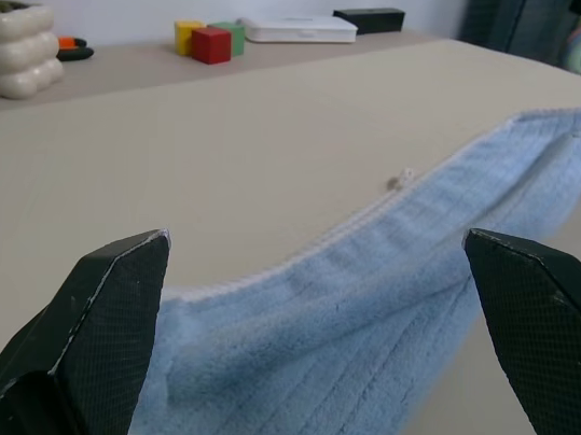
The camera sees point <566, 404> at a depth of 2.7in.
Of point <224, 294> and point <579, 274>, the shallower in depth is point <579, 274>.
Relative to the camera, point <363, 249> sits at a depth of 9.5in.
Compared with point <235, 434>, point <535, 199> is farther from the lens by 6.3in.
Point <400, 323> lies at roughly 7.5in from the camera.
